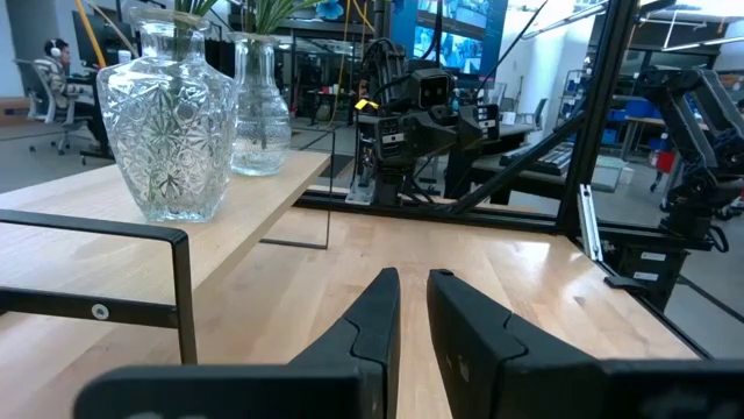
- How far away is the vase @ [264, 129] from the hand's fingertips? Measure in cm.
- About 30.8 cm straight-line.
